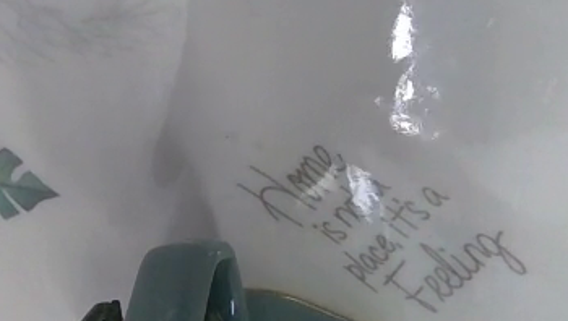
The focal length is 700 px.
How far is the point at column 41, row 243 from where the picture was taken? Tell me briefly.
From the lens, the point at column 41, row 243 is about 0.171 meters away.
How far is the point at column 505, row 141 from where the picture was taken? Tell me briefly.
From the lens, the point at column 505, row 141 is about 0.142 meters away.
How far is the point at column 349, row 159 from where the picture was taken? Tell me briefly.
From the lens, the point at column 349, row 159 is about 0.147 meters away.
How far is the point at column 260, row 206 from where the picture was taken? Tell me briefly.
From the lens, the point at column 260, row 206 is about 0.157 meters away.
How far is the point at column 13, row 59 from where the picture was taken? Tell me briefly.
From the lens, the point at column 13, row 59 is about 0.139 meters away.
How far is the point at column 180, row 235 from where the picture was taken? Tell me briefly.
From the lens, the point at column 180, row 235 is about 0.164 meters away.
